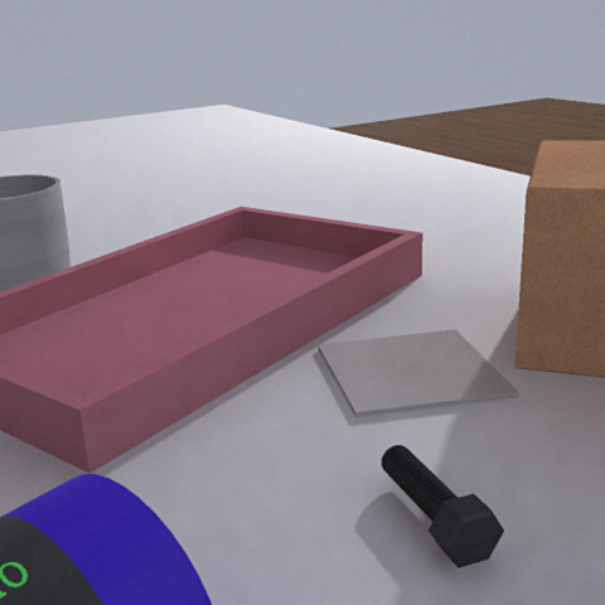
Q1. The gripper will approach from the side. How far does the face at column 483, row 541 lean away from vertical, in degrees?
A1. Around 0 degrees.

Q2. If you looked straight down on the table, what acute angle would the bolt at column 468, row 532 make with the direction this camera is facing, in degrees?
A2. Around 22 degrees.

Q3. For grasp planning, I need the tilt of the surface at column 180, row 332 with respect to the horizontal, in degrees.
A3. Around 0 degrees.

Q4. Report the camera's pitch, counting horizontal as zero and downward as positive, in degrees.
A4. Around 21 degrees.

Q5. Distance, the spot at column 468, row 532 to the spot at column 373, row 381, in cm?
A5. Around 8 cm.

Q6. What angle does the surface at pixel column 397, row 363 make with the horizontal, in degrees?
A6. Around 0 degrees.

